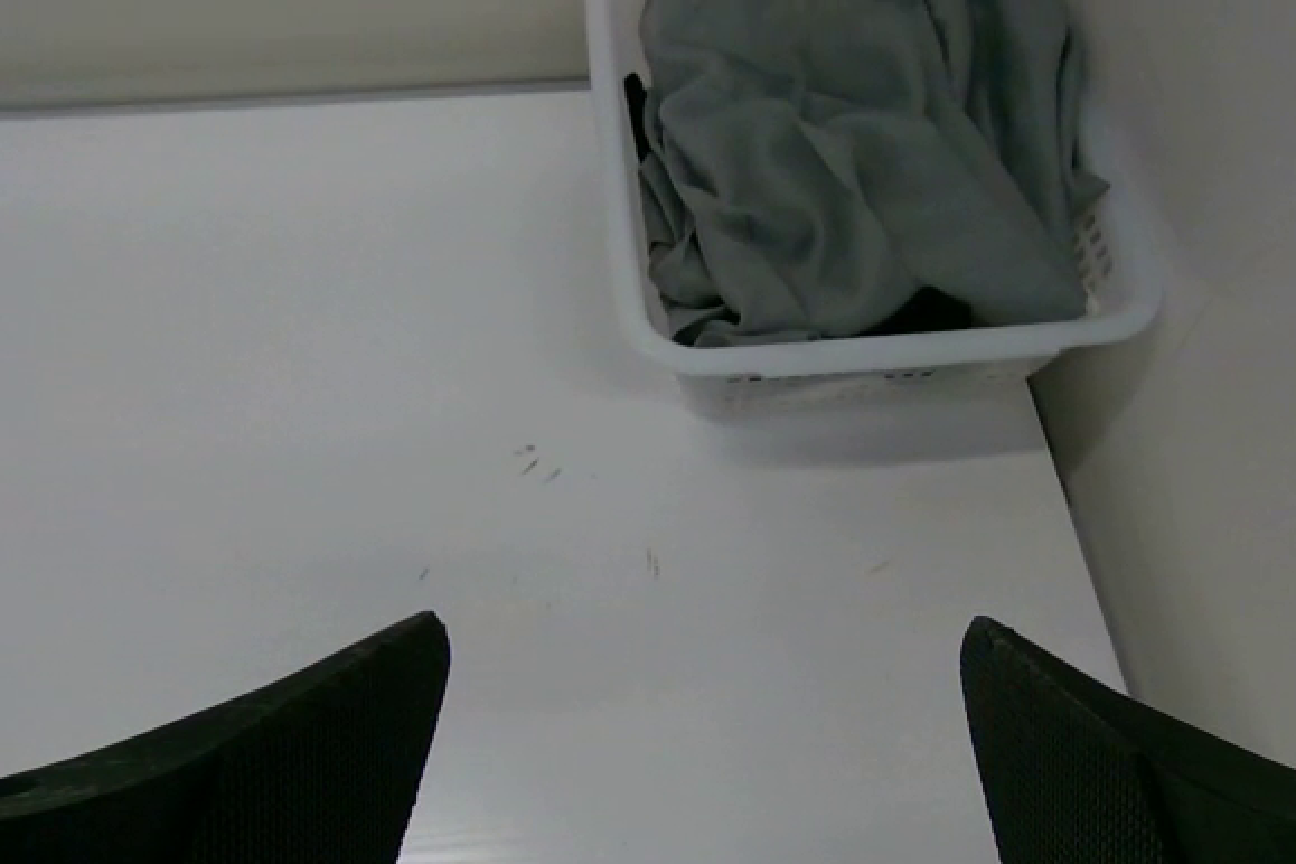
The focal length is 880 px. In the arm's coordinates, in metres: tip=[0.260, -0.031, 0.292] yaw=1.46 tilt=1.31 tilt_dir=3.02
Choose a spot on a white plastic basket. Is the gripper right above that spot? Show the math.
White plastic basket: pixel (918, 361)
Spot straight below the gripper: (706, 827)
Error right in the picture ≈ 0.093 m
Error up in the picture ≈ 0.194 m
Picture right, in the arm's axes = (cos(yaw), sin(yaw)) = (cos(1.46), sin(1.46)) = (0.111, 0.994)
Picture up, in the arm's axes = (-sin(yaw), cos(yaw)) = (-0.994, 0.111)
Move = error right · picture right + error up · picture up = 0.093 · (0.111, 0.994) + 0.194 · (-0.994, 0.111) = (-0.183, 0.114) m
Target = tip + move = (0.260, -0.031) + (-0.183, 0.114) = (0.077, 0.083) m
Distance to move = √((-0.183)² + 0.114²) = 0.216 m
Lined up (within 0.02 m)? 0.216 ≥ 0.02, so no
